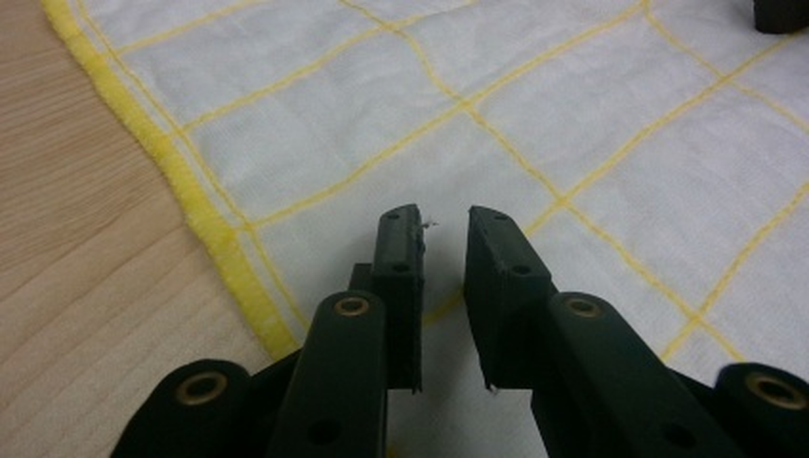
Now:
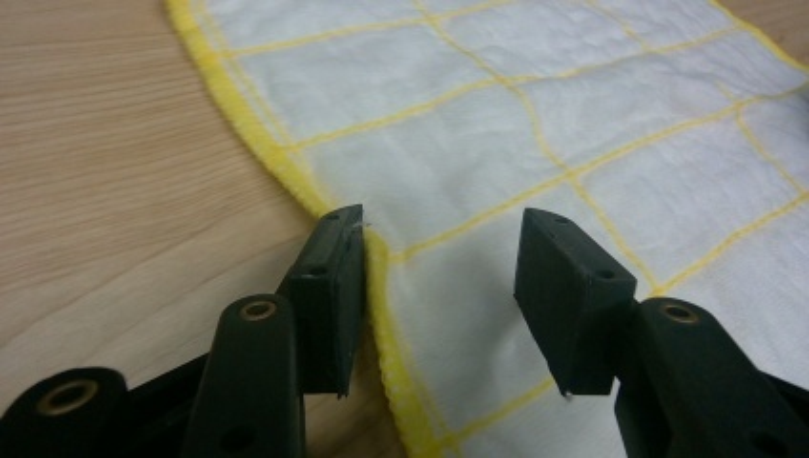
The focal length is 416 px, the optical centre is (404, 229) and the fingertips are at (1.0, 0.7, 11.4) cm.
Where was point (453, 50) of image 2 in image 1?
[340, 7]
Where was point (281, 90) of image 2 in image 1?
[166, 78]
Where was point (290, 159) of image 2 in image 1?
[175, 144]
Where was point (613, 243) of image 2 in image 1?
[513, 162]
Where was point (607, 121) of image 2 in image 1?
[505, 43]
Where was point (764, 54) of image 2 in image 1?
out of view
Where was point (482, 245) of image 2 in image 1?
[372, 190]
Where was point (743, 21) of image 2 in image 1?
out of view
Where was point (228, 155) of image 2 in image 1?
[127, 151]
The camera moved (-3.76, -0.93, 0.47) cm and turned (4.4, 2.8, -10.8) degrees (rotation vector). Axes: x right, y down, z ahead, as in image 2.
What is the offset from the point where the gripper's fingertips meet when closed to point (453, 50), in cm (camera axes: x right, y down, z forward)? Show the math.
Same point in image 1: (340, 7)
Lens distortion: small
Corrected for the turn = (340, 7) rotated by (-4.4, -2.8, 10.8) degrees = (361, 36)
Parallax in x = 361 - 453 = -92 px
Pixels from centre = 361 - 404 = -43 px
Depth = (focal length · move right - pixels from centre · move ahead) / parallax = (416 · (-3.76) - (-43) · 0.47) / (-92) = (-1564.16 - (-20.21)) / (-92) = -1543.95 / (-92) = 16.8 cm
Right of the camera = (x - centre x) · depth / focal length = (453 - 404) · 16.8 / 416 = 2.0 cm
Down from the camera = (y - centre y) · depth / focal length = (50 - 229) · 16.8 / 416 = -7.2 cm
From the fingertips = (right, down, depth) - fingertips = (2.0, -7.2, 16.8) - (1.0, 0.7, 11.4) = (1.0, -7.9, 5.4) cm
If I closed now, would that point be between the fingertips? no
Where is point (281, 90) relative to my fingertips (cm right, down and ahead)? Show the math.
Same point in image 1: (166, 78)
Lens distortion: small
Corrected for the turn = (166, 78) rotated by (-4.4, -2.8, 10.8) degrees = (176, 66)
Parallax in x = 176 - 281 = -105 px
Pixels from centre = 176 - 404 = -228 px
Depth = (focal length · move right - pixels from centre · move ahead) / parallax = (416 · (-3.76) - (-228) · 0.47) / (-105) = (-1564.16 - (-107.16)) / (-105) = -1457 / (-105) = 13.9 cm
Right of the camera = (x - centre x) · depth / focal length = (281 - 404) · 13.9 / 416 = -4.1 cm
Down from the camera = (y - centre y) · depth / focal length = (90 - 229) · 13.9 / 416 = -4.6 cm
From the fingertips = (right, down, depth) - fingertips = (-4.1, -4.6, 13.9) - (1.0, 0.7, 11.4) = (-5.1, -5.3, 2.5) cm
If I closed now, would that point be between the fingertips? no
